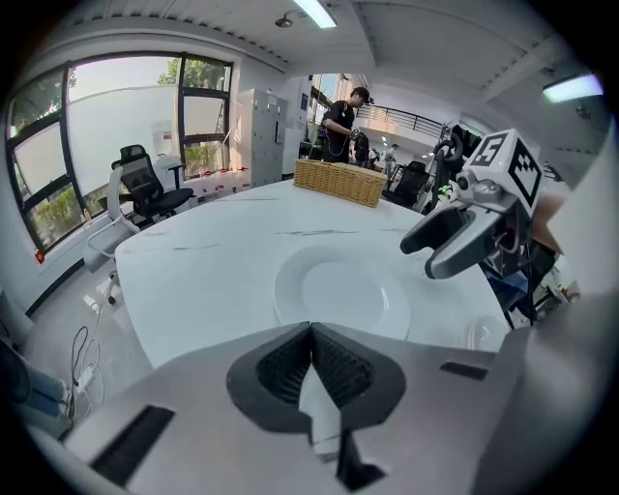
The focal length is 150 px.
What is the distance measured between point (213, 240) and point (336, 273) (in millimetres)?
191

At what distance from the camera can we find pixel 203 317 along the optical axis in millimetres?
113

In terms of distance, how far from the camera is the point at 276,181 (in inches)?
121.79

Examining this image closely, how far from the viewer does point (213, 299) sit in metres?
0.130

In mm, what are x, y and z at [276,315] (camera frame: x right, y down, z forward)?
(-30, 62, 129)

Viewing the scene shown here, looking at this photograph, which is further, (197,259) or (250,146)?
(250,146)

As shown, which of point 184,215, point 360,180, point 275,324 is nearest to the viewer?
point 275,324

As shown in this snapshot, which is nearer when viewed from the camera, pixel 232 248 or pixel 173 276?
pixel 173 276

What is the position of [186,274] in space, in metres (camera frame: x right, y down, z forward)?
(-0.149, 0.030, 0.147)

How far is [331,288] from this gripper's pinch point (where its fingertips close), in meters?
0.058

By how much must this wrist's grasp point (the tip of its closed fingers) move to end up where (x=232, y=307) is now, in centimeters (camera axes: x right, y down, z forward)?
(-8.2, 0.3, 1.8)

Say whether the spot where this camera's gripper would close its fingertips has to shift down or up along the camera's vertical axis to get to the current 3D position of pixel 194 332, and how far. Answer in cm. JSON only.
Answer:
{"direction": "down", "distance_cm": 2.0}

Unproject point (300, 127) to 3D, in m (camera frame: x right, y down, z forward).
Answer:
(-0.209, -3.289, 3.214)

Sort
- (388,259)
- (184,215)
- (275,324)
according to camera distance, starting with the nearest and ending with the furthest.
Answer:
(275,324) → (388,259) → (184,215)

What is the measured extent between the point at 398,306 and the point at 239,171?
9.687 feet

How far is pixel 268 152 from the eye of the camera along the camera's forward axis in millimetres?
2507

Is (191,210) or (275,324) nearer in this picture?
(275,324)

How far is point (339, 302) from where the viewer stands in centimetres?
15.1

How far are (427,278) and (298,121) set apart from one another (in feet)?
14.638

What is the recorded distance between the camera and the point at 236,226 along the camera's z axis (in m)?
0.244

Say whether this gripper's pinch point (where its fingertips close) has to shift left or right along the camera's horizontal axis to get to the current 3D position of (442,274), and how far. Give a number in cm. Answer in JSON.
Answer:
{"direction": "right", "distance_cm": 12.6}

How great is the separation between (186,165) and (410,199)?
395.9 cm

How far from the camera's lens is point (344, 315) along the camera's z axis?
0.453ft

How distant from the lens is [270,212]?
0.307 m

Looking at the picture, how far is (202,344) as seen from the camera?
0.094 meters

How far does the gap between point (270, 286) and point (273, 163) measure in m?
3.277

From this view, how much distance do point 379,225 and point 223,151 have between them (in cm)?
338.7
